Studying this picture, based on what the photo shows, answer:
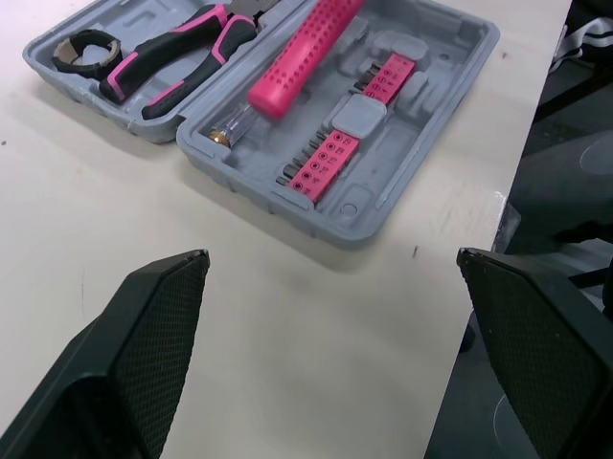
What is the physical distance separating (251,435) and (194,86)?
187 mm

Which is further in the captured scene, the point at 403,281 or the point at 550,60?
the point at 550,60

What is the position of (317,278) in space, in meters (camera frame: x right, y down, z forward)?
(0.005, 0.023, 0.175)

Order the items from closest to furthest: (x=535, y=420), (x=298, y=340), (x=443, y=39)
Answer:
(x=535, y=420) → (x=298, y=340) → (x=443, y=39)

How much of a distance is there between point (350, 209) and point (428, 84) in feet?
0.340

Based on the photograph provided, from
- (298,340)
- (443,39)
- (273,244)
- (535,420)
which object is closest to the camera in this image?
(535,420)

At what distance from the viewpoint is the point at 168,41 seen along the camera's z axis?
0.235 metres

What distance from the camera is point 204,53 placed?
247mm

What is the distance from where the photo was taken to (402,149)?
0.671ft

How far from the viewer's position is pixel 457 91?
8.59 inches

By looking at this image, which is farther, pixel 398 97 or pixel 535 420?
pixel 398 97

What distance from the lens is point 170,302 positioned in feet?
0.249

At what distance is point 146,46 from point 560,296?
252 mm

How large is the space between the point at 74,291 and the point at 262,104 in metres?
0.129

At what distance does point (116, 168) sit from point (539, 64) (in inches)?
10.78

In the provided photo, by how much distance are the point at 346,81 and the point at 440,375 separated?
17.1 centimetres

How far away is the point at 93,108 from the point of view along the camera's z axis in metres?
0.222

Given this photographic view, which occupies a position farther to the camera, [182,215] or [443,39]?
[443,39]

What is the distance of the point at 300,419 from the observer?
0.491 feet

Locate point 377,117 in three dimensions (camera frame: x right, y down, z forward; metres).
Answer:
(0.038, -0.061, 0.203)

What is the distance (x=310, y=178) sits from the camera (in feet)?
0.611

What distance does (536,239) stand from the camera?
1.319 feet

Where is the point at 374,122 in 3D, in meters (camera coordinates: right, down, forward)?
(0.035, -0.057, 0.201)
